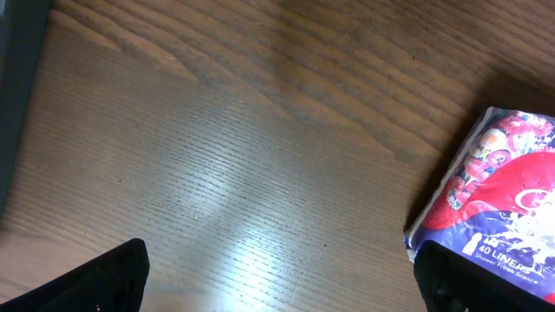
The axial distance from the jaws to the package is 7 centimeters.
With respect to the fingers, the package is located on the right.
